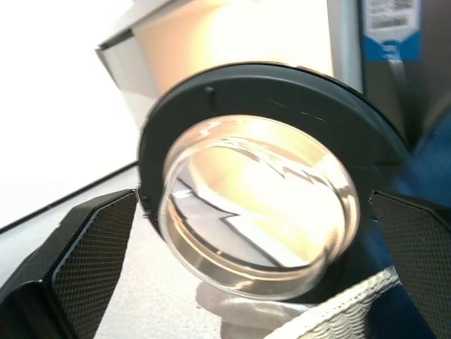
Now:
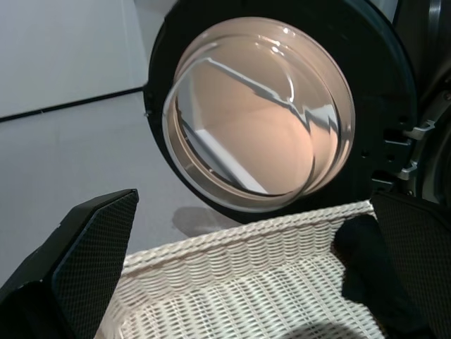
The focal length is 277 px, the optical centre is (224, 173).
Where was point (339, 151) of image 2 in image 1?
[348, 219]
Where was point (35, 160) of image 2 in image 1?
hidden
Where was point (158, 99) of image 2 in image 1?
[153, 200]
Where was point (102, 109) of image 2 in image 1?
[106, 190]
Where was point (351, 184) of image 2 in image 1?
[371, 248]
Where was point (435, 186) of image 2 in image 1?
out of view
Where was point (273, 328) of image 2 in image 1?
out of view
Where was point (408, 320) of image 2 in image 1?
out of view
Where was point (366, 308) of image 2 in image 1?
out of view
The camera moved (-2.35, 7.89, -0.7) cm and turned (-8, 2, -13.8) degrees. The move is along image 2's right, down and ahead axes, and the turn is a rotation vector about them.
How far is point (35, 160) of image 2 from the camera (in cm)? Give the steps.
Match in image 1: hidden, so can't triangulate
Estimated depth ≈ 125.3 cm
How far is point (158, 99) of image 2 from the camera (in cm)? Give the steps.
Match in image 1: (153, 200)
Lens distortion: small
Without the rotation = (153, 200) rotated by (8, -2, 13.8) degrees = (143, 143)
Shift in y = 143 - 99 = 44 px
Pixels from centre = 143 - 173 = -30 px
Depth = (focal length * move down - pixels from centre * move ahead) / shift = (277 * 7.89 - (-30) * (-0.7)) / 44 = (2185.53 - 21) / 44 = 2164.53 / 44 = 49.2 cm
